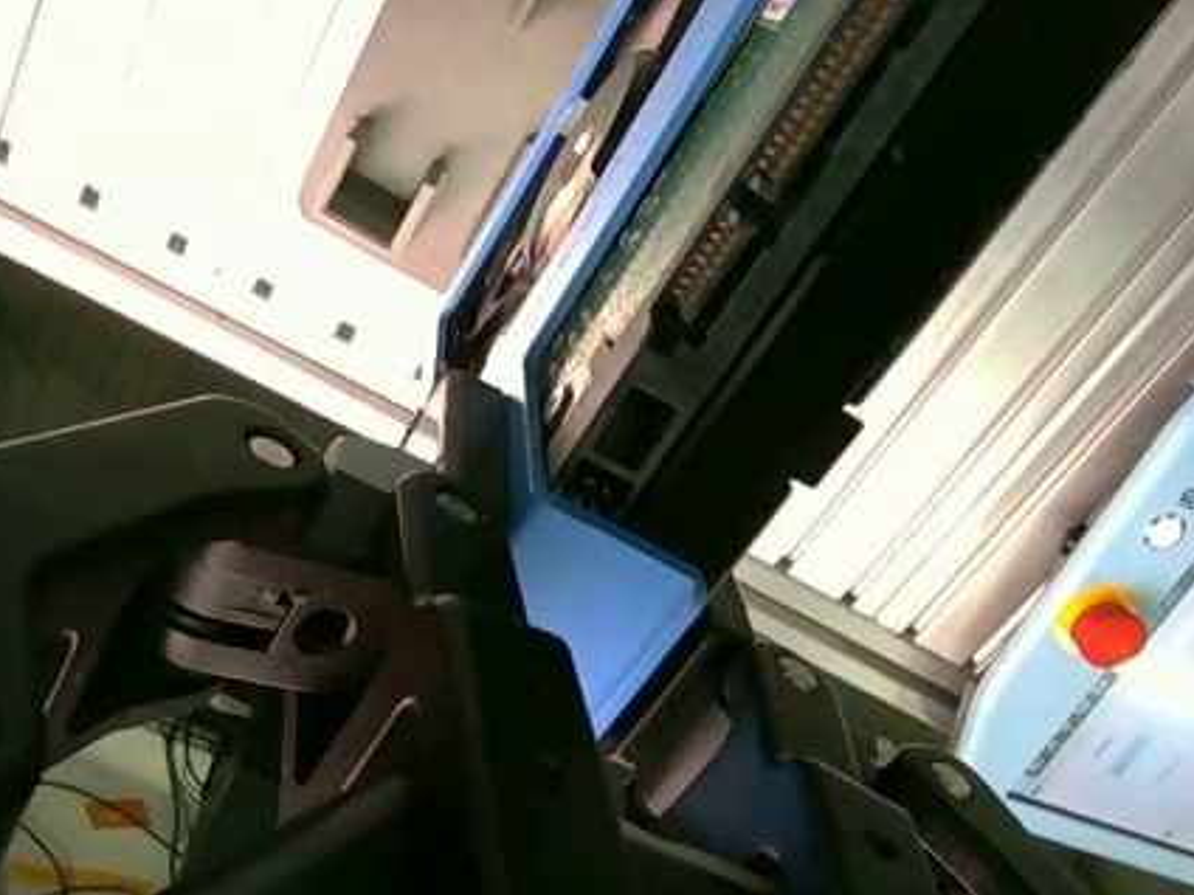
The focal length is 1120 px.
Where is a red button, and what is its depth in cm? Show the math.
Location: (1110, 631)
Edges: (1084, 658), (1131, 610)
Span in pixels = sqrt((1131 - 1084)^2 + (658 - 610)^2) = 67 px
Actual span: about 2.9 cm
Depth = focal length * actual span / span in pixels = 1120 * 2.9 / 67 = 48.5 cm
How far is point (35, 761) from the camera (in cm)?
7.0
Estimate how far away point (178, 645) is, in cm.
11.0
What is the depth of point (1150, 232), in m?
0.458
